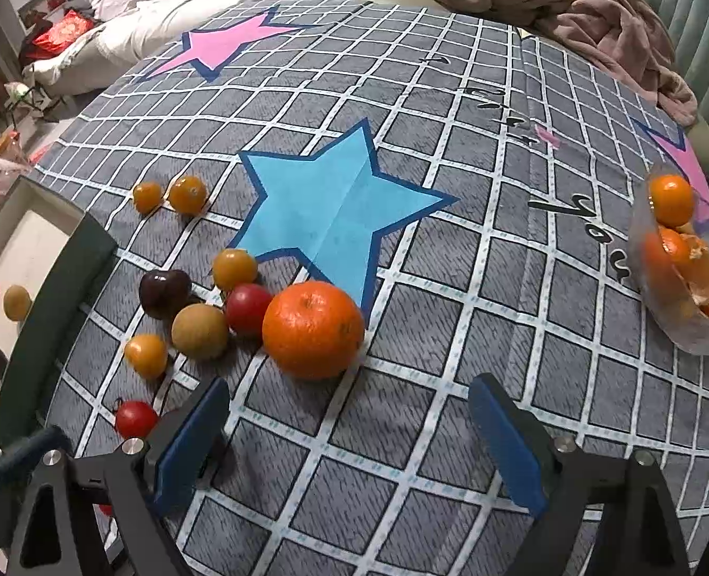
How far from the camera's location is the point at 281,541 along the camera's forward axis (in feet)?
0.341

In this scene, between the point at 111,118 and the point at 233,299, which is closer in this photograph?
the point at 233,299

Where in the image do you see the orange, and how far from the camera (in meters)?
[313,330], 0.113 meters

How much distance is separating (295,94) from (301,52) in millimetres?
90

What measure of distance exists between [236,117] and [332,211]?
12.8cm

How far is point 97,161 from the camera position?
21.3 centimetres

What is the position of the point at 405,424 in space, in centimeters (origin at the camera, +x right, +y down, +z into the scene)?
(2.1, 5.6, 12.4)

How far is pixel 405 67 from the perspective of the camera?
0.236 meters

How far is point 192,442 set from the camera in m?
0.079

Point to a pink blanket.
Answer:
(580, 20)

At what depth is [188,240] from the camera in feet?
0.548

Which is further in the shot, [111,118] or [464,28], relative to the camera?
[464,28]

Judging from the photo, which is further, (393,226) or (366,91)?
(366,91)

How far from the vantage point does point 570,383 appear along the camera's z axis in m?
0.126

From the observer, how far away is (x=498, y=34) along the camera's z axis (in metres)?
0.279

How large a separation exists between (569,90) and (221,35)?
0.432 m

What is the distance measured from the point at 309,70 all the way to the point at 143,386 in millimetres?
272

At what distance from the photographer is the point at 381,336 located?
14.2cm

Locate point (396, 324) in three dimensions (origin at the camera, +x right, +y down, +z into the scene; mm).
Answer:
(19, 16, 144)
